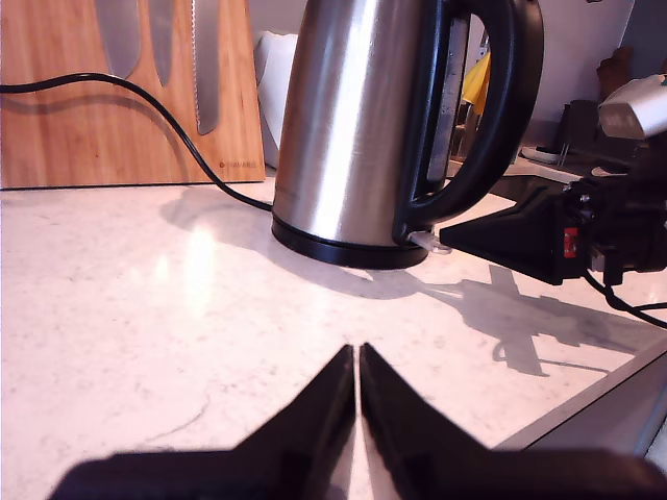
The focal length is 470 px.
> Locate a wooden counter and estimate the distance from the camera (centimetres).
Not in this picture.
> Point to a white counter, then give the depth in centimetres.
column 125, row 313, 27.3 centimeters
